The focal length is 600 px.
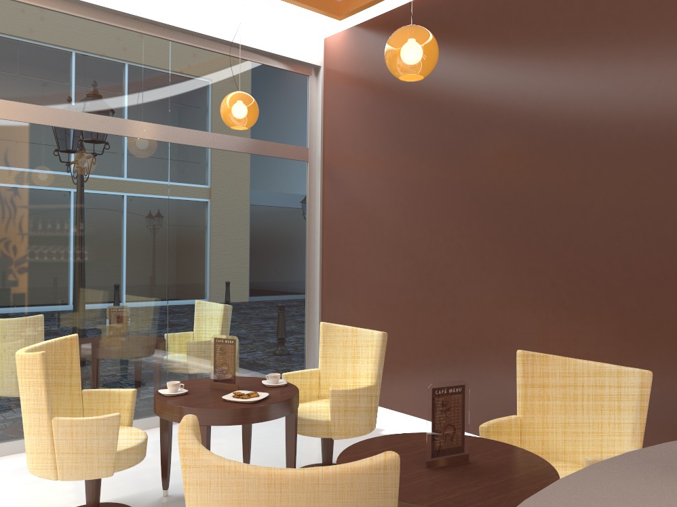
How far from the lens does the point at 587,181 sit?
13.1 ft

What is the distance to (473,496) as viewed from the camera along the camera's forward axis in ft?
6.88

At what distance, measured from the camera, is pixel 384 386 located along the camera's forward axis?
5.59 metres

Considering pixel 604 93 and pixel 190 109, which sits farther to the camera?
pixel 190 109

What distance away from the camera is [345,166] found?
605 cm

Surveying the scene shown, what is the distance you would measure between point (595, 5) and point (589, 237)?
5.00 ft

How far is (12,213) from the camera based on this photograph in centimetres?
450

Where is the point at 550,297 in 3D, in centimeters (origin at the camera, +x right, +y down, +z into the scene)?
(149, 31, 422)

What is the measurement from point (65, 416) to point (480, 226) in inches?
127

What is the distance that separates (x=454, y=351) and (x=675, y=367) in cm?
180

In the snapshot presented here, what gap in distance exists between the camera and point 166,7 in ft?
17.0

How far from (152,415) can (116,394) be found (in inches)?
64.0

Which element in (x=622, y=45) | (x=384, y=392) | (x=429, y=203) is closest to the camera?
(x=622, y=45)

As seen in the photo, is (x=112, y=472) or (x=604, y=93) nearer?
(x=112, y=472)

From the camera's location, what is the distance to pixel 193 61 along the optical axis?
5459mm

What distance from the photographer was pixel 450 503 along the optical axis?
2.04 metres

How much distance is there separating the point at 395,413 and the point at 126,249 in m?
2.83

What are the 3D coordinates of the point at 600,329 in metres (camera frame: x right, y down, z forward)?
(1.69, 0.49, 3.89)

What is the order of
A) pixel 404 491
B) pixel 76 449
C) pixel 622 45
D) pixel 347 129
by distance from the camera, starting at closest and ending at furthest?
pixel 404 491
pixel 76 449
pixel 622 45
pixel 347 129

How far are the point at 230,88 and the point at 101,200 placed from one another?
5.45 feet

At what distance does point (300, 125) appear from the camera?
6249mm

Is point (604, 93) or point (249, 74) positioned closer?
point (604, 93)

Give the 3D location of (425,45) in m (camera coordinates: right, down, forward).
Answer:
(0.46, -1.10, 3.19)
